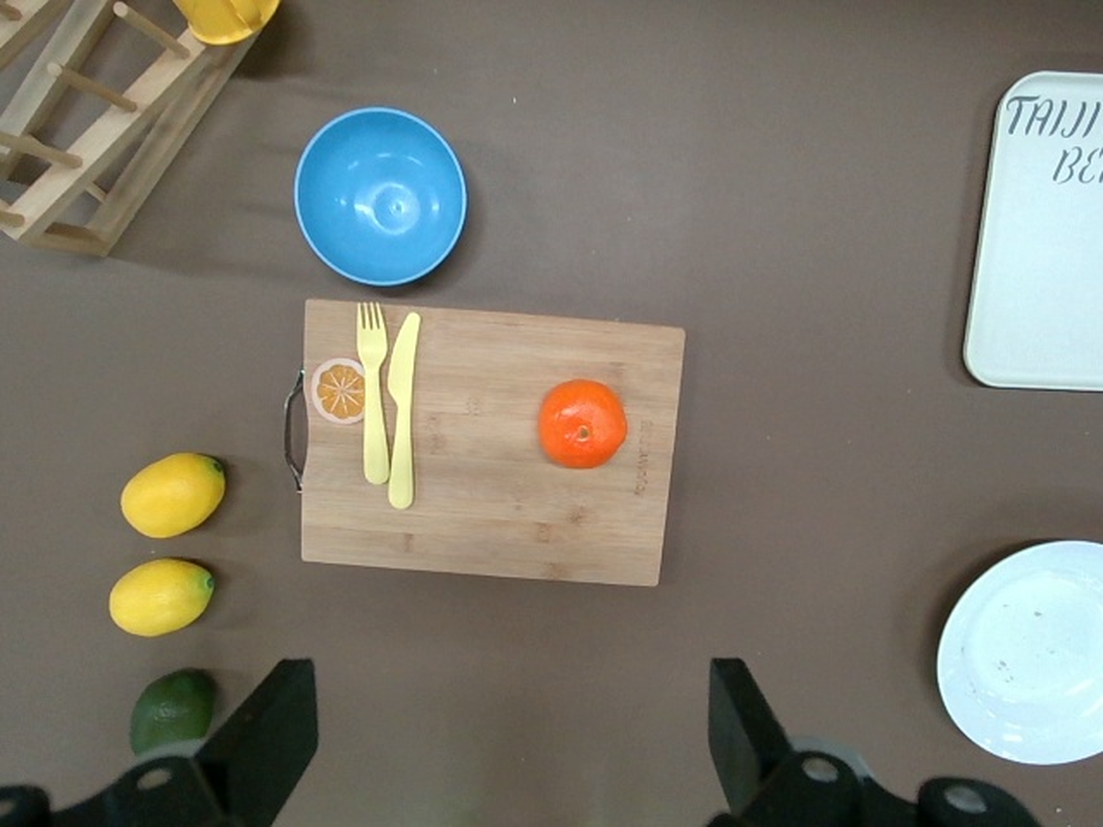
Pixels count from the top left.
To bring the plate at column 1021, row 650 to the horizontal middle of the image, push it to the left.
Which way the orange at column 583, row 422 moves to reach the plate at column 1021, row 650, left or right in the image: right.
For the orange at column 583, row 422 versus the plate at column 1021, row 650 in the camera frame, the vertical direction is up.
